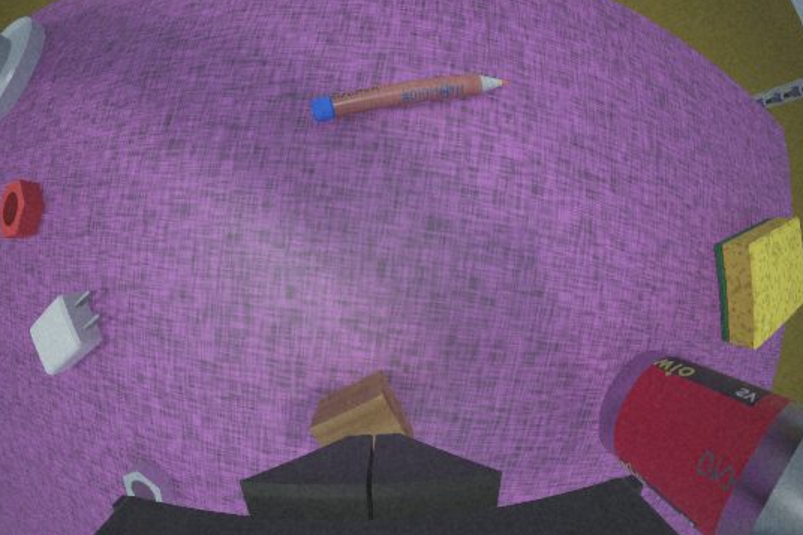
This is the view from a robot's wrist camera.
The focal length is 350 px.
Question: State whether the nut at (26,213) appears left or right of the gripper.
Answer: left

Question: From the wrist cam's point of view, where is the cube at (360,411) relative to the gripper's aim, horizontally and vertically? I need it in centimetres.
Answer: left: 0.5 cm and up: 0.9 cm

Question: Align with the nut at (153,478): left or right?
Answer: left

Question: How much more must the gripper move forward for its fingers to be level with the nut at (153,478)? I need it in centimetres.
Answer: 2.4 cm

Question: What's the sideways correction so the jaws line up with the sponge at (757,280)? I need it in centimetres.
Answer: right: 21.3 cm

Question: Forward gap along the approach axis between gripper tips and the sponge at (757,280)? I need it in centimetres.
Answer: 0.9 cm

